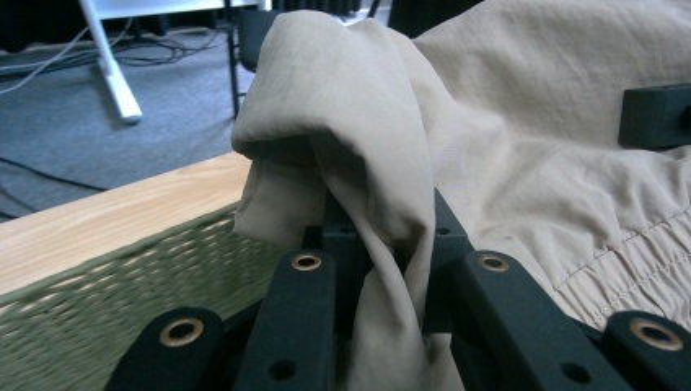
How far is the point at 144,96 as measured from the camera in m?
1.520

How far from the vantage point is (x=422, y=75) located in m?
0.146

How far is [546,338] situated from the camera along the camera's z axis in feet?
0.172

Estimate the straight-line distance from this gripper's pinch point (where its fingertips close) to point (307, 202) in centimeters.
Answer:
2.3

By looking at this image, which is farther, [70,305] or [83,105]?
[83,105]

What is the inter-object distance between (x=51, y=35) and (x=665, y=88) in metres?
2.210

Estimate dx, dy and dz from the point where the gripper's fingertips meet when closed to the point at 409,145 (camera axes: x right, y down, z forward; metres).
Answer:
(0.006, -0.020, -0.027)

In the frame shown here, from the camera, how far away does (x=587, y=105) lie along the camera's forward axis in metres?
0.156

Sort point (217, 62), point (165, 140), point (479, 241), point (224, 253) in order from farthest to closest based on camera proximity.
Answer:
point (217, 62)
point (165, 140)
point (224, 253)
point (479, 241)

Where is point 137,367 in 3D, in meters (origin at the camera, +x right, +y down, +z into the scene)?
(-0.031, 0.025, 0.052)

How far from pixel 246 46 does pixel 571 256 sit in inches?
43.32

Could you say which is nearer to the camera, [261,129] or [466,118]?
[261,129]

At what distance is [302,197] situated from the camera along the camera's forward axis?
0.114 m

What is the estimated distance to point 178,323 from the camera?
61mm

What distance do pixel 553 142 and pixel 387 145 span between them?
112 mm

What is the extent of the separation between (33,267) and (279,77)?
37.9 centimetres

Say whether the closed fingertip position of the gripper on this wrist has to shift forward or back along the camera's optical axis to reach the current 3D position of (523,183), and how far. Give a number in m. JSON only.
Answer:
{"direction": "forward", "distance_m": 0.023}

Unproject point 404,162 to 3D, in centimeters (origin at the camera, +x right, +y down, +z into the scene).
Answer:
(1.4, -0.8, 8.4)

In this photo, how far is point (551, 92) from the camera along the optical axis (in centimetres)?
16.1

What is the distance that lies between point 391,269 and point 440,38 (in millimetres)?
137

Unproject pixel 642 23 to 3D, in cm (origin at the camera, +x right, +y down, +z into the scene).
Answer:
(12.2, -7.1, 14.5)

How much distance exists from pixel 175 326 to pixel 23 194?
1435 mm

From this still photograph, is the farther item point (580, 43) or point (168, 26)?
point (168, 26)

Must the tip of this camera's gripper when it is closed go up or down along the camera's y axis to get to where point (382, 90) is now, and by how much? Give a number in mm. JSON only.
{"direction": "up", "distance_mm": 34}

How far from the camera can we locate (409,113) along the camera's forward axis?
9.3 centimetres

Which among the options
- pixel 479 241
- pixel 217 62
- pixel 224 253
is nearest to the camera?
pixel 479 241

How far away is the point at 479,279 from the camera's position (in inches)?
2.67
